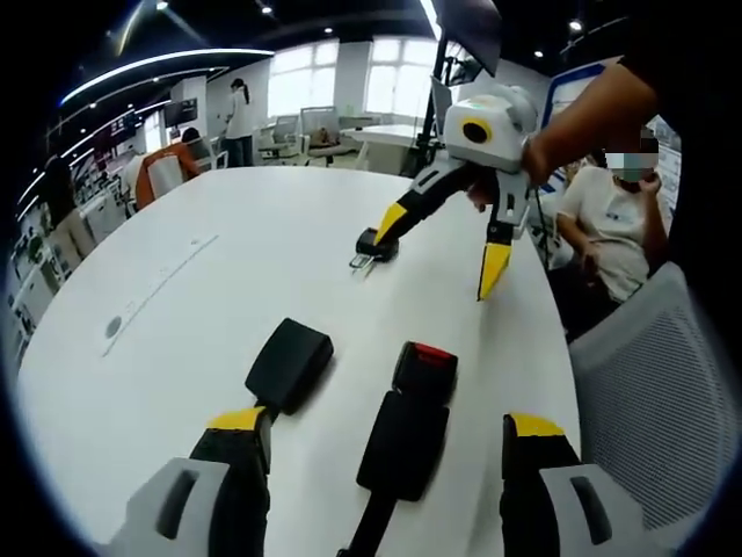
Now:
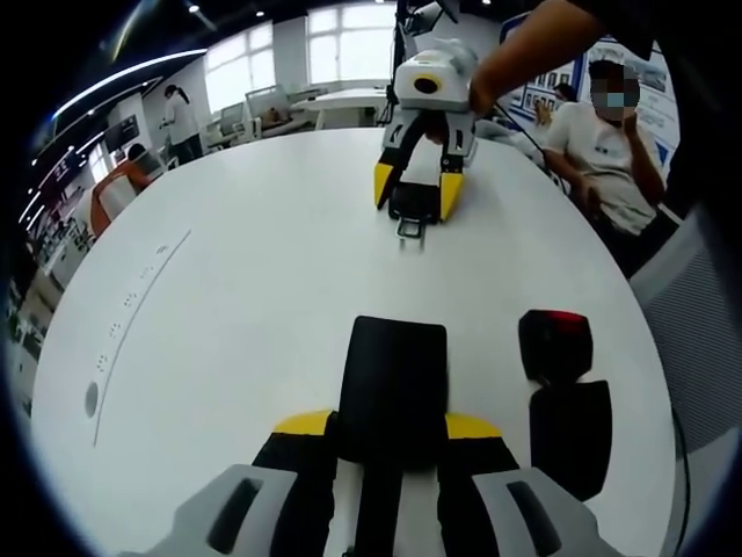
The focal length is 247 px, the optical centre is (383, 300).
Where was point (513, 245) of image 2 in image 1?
[440, 295]
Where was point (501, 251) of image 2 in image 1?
[425, 298]
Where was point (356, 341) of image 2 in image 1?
[278, 325]
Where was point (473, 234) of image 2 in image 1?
[409, 283]
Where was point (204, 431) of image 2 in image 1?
[190, 358]
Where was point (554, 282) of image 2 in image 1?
[463, 330]
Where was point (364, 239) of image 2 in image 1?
[327, 272]
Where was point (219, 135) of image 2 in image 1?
[271, 141]
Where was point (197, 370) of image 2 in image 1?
[199, 326]
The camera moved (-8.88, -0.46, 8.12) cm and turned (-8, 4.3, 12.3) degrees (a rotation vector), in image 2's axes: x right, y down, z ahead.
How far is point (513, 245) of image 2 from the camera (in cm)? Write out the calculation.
In image 1: (440, 295)
Lens distortion: too large to triangulate
Depth ≈ 21.9 cm
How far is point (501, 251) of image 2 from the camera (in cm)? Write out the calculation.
In image 1: (425, 298)
Lens distortion: too large to triangulate
Depth ≈ 21.2 cm
